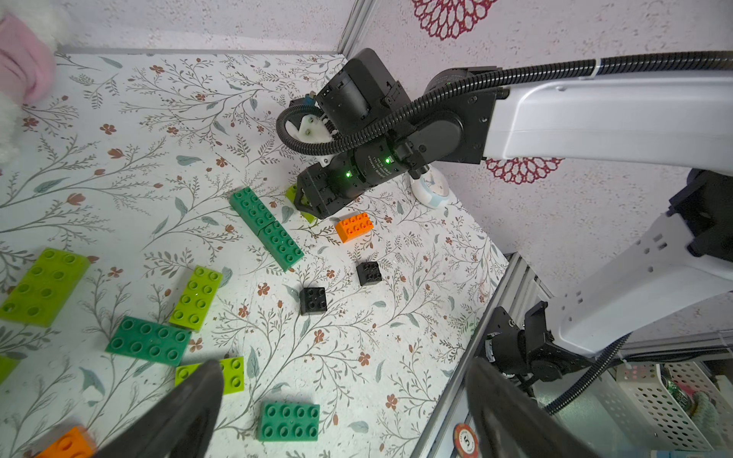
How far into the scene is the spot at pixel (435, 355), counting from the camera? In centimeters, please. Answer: 43
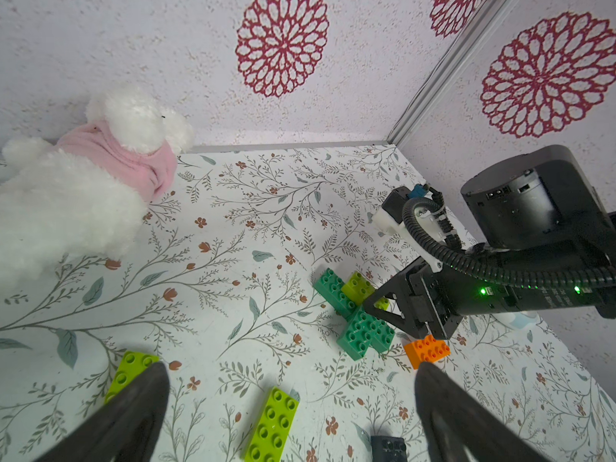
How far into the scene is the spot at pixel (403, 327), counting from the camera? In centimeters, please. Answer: 31
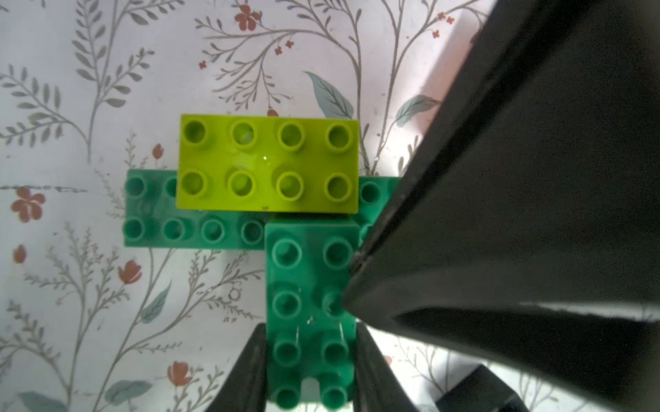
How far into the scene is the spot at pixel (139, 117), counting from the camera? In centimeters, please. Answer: 11
